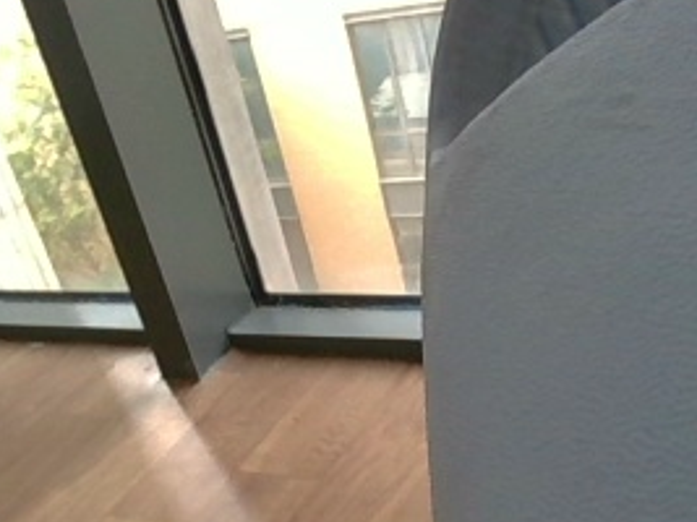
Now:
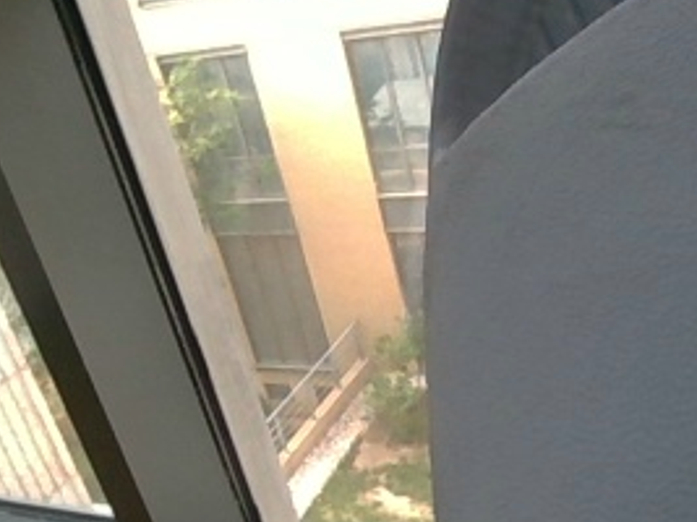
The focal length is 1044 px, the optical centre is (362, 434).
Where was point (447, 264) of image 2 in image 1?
on the gripper
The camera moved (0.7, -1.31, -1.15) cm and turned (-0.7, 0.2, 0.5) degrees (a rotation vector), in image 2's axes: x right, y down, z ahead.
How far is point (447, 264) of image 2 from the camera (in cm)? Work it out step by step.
Match in image 1: it moves with the camera, so can't triangulate
Estimated depth ≈ 9.2 cm
